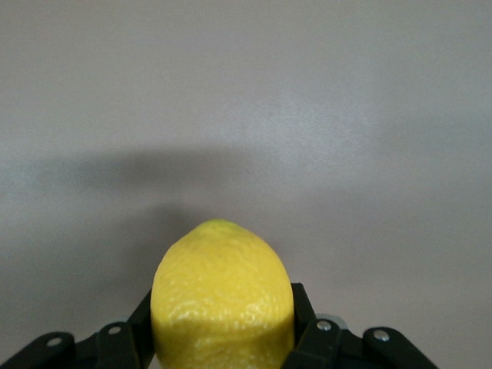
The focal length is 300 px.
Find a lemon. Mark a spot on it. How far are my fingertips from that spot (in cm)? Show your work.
Where the fingertips would meet: pixel (228, 294), depth: about 16.4 cm
Lemon: pixel (223, 301), depth: about 11.3 cm
Forward = object depth - fingertip depth = 11.3 - 16.4 = -5.1 cm
Right of the fingertips: about 0.1 cm
Down from the fingertips: about -1.6 cm
Straight-line distance = sqrt(forward^2 + right^2 + down^2) = sqrt((-5.1)^2 + 0.1^2 + (-1.6)^2) = 5.3 cm
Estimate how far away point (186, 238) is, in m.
0.138
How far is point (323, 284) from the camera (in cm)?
26.3
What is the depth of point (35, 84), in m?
0.221
